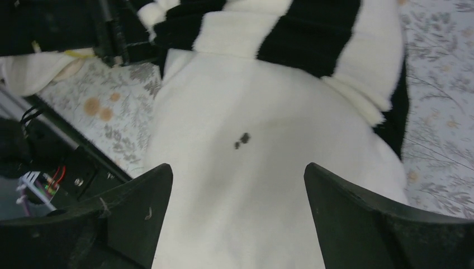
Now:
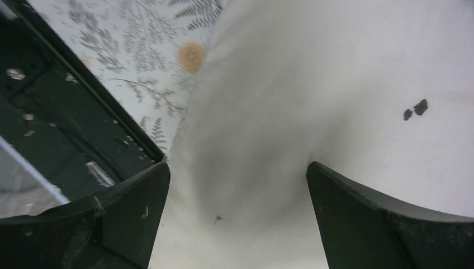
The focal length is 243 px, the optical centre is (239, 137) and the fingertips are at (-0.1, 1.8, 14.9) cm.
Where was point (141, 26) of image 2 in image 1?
[146, 129]
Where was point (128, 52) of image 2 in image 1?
[141, 148]
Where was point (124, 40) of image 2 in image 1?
[138, 141]
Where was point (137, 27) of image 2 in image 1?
[144, 130]
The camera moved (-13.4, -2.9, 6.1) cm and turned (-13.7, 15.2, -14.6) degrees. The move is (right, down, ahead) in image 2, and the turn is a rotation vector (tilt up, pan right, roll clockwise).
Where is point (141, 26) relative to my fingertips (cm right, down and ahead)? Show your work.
Match in image 1: (146, 129)
Lens distortion: small
Corrected for the turn = (146, 129) rotated by (13.7, -15.2, 14.6) degrees = (69, 25)
Shift in x = 69 - 141 = -72 px
Pixels from centre = 69 - 239 = -170 px
Depth = (focal length * move right - pixels from centre * move ahead) / shift = (243 * (-13.4) - (-170) * 6.1) / (-72) = (-3256.2 - (-1037)) / (-72) = -2219.2 / (-72) = 30.8 cm
Right of the camera ~ -12.5 cm
Down from the camera ~ -14.2 cm
Offset = (right, down, depth) - fingertips = (-12.5, -14.2, 30.8) - (-0.1, 1.8, 14.9) = (-12.4, -16.0, 15.9) cm
Between the fingers? no
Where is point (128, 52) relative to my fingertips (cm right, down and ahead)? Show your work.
Match in image 1: (141, 148)
Lens distortion: small
Corrected for the turn = (141, 148) rotated by (13.7, -15.2, 14.6) degrees = (59, 47)
Shift in x = 59 - 128 = -69 px
Pixels from centre = 59 - 239 = -180 px
Depth = (focal length * move right - pixels from centre * move ahead) / shift = (243 * (-13.4) - (-180) * 6.1) / (-69) = (-3256.2 - (-1098)) / (-69) = -2158.2 / (-69) = 31.3 cm
Right of the camera = (x - centre x) * depth / focal length = (128 - 239) * 31.3 / 243 = -14.3 cm
Down from the camera = (y - centre y) * depth / focal length = (52 - 137) * 31.3 / 243 = -10.9 cm
Offset = (right, down, depth) - fingertips = (-14.3, -10.9, 31.3) - (-0.1, 1.8, 14.9) = (-14.2, -12.7, 16.4) cm
Between the fingers? no
